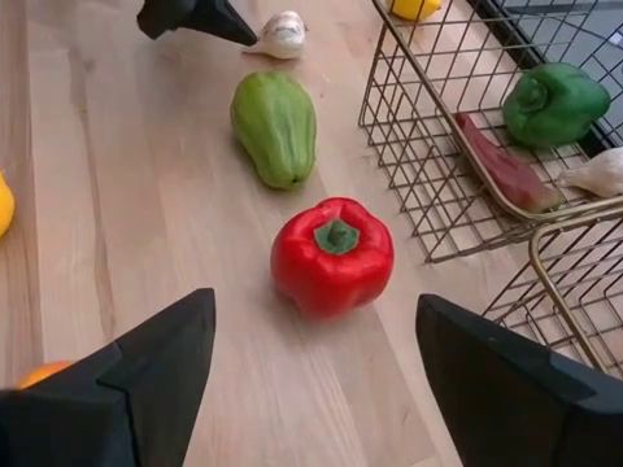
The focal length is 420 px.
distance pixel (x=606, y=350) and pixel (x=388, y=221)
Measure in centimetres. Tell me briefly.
Roughly 20 cm.
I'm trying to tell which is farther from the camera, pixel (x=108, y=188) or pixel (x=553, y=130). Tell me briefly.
Pixel (x=553, y=130) is farther.
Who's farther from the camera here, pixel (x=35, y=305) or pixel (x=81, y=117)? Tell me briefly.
Pixel (x=81, y=117), by depth.
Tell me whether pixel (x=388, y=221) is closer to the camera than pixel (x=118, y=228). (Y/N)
N
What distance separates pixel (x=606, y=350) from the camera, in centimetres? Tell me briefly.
Looks like 35 cm.
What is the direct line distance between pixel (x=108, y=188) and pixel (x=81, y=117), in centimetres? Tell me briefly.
My estimate is 8 cm.
